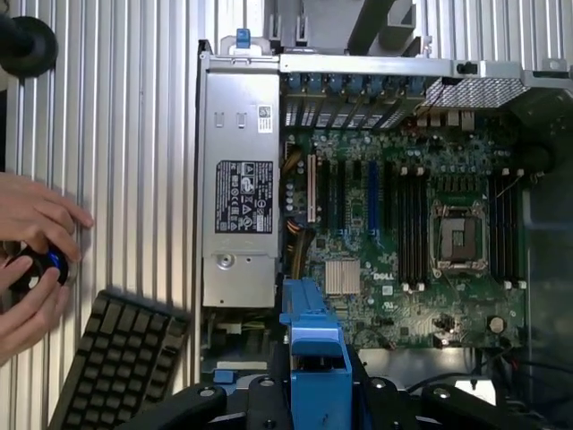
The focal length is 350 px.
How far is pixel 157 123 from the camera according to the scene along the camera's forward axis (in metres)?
0.474

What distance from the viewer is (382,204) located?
464mm

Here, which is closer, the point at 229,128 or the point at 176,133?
the point at 229,128

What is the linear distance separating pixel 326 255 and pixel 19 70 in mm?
479

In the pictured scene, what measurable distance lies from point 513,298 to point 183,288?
17.42 inches

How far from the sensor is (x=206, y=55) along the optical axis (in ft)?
1.021

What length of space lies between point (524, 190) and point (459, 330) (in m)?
0.207

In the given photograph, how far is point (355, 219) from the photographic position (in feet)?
1.517

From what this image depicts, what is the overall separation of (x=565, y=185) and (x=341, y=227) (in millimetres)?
265

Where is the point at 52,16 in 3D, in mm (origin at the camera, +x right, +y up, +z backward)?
(-323, 281, -483)

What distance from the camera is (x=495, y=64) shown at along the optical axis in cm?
32.3

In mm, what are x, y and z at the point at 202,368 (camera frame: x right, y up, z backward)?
(-75, -135, -317)

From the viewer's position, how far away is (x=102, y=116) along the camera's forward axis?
473mm

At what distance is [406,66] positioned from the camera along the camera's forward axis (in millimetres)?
318

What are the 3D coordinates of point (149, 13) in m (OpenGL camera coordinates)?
(-0.190, 0.284, -0.483)

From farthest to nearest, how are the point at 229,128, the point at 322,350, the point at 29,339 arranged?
the point at 29,339 > the point at 229,128 > the point at 322,350

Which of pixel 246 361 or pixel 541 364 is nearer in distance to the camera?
pixel 246 361

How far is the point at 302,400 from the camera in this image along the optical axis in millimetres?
101

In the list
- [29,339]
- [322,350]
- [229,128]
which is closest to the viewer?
[322,350]

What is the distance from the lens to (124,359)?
42.8 cm

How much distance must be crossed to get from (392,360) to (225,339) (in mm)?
239

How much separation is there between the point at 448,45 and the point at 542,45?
13.8cm

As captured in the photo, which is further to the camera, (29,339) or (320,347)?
(29,339)
